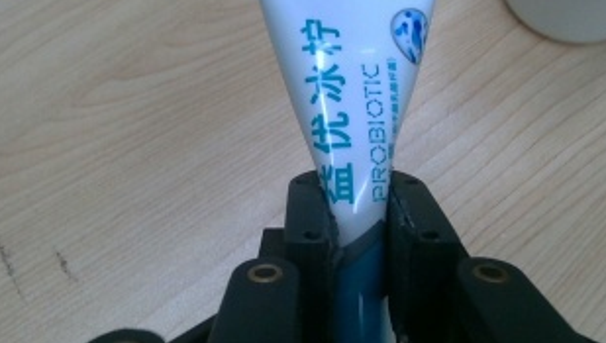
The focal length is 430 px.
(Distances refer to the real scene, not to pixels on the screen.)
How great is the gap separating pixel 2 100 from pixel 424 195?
0.21 metres

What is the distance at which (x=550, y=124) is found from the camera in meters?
0.20

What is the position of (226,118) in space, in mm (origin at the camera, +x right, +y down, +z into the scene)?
(-36, -25, 203)

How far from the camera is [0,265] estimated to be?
187mm

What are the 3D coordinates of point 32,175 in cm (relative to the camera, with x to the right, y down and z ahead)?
(-12.5, 0.2, 19.8)

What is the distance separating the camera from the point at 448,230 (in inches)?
3.13

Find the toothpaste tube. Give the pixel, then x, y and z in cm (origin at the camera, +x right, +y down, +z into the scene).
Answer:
[340,83], at (0.7, -1.7, 8.1)

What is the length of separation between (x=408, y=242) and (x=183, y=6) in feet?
0.62

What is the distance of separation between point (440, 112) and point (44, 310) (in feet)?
0.64

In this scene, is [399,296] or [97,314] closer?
[399,296]

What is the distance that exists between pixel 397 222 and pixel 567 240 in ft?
0.45

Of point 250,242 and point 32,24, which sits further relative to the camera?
point 32,24

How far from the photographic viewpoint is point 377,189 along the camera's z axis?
0.287 ft

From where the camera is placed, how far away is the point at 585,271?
176 millimetres

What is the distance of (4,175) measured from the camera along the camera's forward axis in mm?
199

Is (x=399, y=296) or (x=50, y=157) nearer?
(x=399, y=296)

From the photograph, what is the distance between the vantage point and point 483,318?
0.198ft

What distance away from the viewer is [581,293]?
17.4 centimetres
